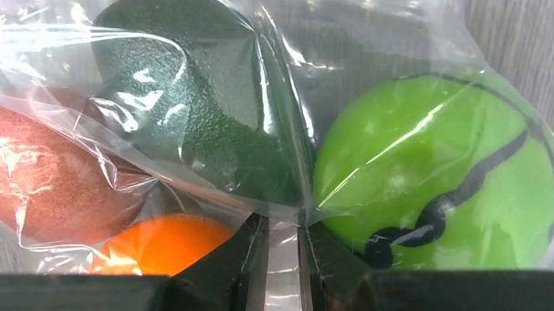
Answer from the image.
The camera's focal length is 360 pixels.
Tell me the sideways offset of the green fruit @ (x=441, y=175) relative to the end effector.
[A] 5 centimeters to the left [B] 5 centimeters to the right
B
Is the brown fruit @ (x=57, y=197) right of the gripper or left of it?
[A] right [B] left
B
